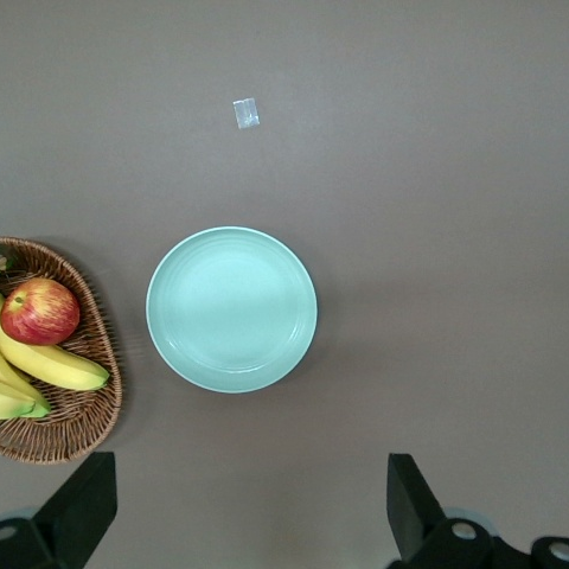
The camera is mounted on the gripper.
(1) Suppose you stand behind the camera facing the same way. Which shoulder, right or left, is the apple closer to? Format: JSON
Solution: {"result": "left"}
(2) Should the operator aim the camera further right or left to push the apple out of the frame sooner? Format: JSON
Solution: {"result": "right"}
